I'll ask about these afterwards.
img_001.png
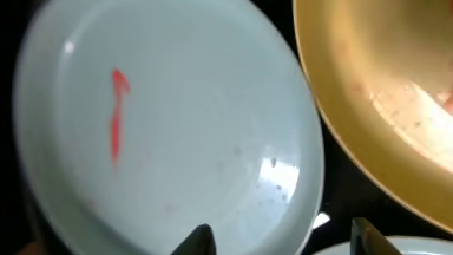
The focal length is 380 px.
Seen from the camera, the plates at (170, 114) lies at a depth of 0.215 metres.
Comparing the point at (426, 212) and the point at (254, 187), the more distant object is the point at (254, 187).
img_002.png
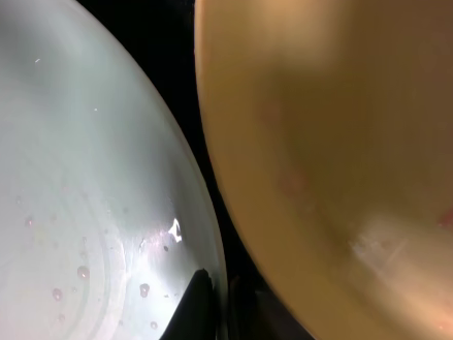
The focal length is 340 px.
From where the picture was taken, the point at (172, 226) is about 0.098 metres away.
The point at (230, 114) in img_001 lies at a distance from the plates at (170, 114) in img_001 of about 0.037 metres.
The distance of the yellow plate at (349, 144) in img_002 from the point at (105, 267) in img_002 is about 0.083 metres.
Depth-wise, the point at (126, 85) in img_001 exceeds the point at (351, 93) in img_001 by 0.069 metres.
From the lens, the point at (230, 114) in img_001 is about 0.198 metres away.
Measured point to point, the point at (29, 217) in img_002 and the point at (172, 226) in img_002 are 0.050 metres apart.
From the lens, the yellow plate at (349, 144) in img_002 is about 0.078 metres away.
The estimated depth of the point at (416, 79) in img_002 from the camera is 0.073 metres.
